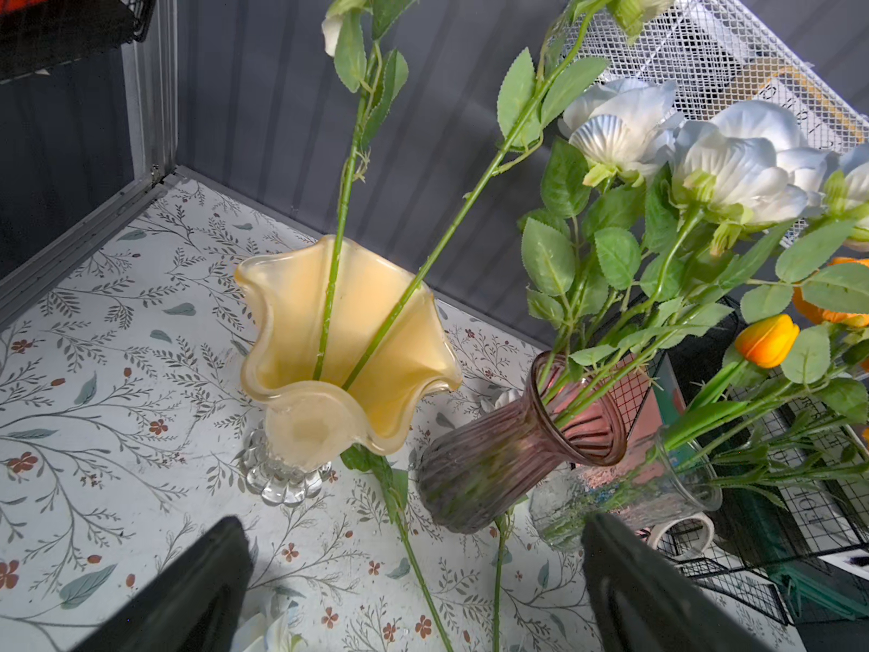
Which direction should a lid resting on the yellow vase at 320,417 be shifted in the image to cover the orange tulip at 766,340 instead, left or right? right
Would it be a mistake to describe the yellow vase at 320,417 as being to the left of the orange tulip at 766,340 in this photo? no
